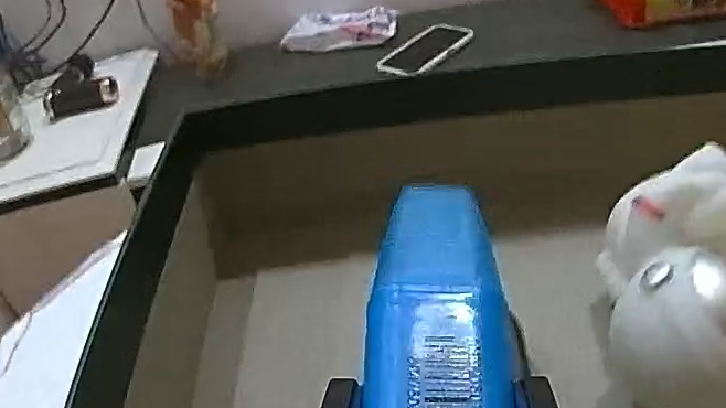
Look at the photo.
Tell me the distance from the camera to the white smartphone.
104.7cm.

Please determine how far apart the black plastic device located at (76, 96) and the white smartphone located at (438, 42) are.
58.1cm.

